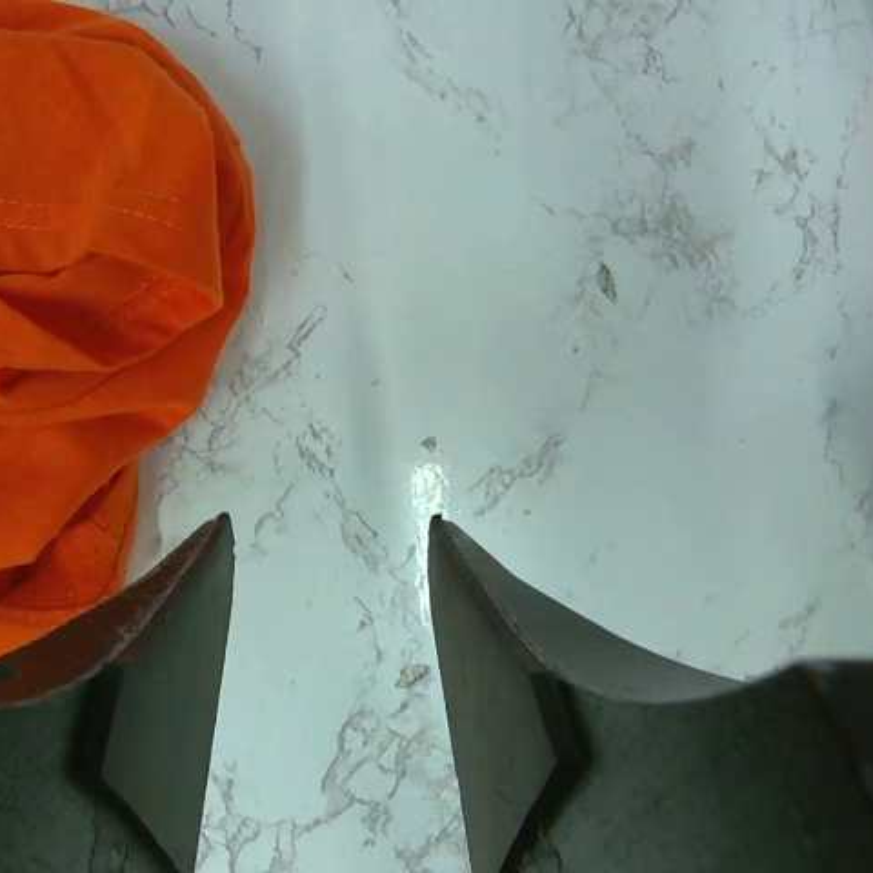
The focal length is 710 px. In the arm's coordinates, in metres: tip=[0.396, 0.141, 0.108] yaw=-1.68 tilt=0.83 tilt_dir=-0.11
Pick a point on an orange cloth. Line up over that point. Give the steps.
Orange cloth: pixel (8, 195)
Spot straight below the gripper: (331, 488)
Gap right in the picture: about -0.082 m
Gap up in the picture: about 0.083 m
Picture right, in the arm's axes = (cos(yaw), sin(yaw)) = (cos(-1.68), sin(-1.68)) = (-0.109, -0.994)
Picture up, in the arm's axes = (-sin(yaw), cos(yaw)) = (0.994, -0.109)
Move = gap right * picture right + gap up * picture up = -0.082 * (-0.109, -0.994) + 0.083 * (0.994, -0.109) = (0.091, 0.072) m
Goal = tip + move = (0.396, 0.141) + (0.091, 0.072) = (0.487, 0.213) m
Distance to move = sqrt(0.091^2 + 0.072^2) = 0.116 m
Lined up to begin with (within 0.02 m)? 0.116 >= 0.02, so no
